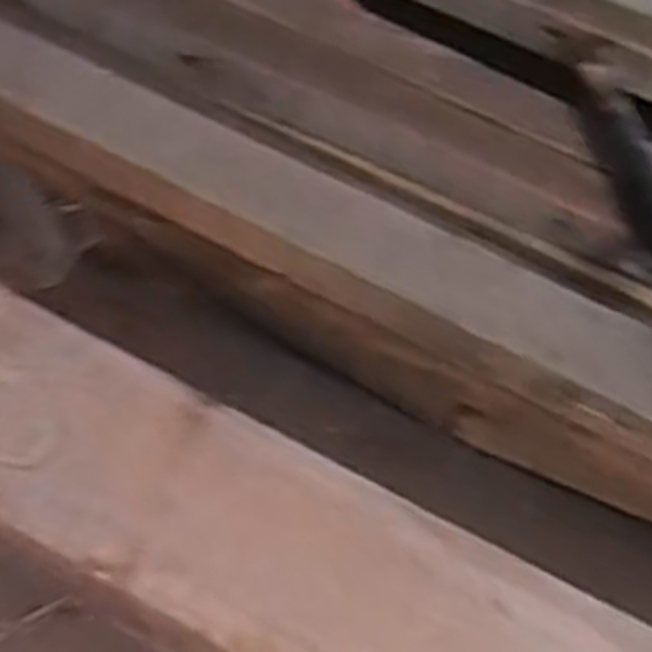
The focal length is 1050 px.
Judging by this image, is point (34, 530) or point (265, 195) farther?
point (265, 195)

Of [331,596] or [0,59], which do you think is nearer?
[331,596]

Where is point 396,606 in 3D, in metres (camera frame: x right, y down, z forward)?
(0.032, 0.133, 0.540)

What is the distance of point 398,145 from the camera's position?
0.699 meters

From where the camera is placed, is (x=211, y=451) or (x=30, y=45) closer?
(x=211, y=451)

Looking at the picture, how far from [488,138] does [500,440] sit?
2.843ft

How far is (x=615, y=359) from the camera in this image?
24.22 inches

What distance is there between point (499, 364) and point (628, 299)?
0.113 metres

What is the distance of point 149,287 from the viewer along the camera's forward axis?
1492mm

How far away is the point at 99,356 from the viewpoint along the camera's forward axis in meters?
0.580

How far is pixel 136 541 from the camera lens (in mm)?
527

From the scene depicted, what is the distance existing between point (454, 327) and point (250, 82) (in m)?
0.214

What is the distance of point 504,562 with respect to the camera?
564 mm

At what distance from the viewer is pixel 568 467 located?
4.964 feet

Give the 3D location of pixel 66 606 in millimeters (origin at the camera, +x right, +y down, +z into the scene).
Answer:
(-304, 323, 1249)

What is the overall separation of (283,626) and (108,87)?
340 mm

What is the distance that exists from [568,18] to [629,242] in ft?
0.632

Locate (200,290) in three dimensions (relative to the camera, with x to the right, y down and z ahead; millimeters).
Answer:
(-180, -52, 1498)

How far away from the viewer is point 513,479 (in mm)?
1551

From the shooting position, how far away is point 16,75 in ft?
2.157

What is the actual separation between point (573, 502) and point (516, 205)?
93.3 centimetres
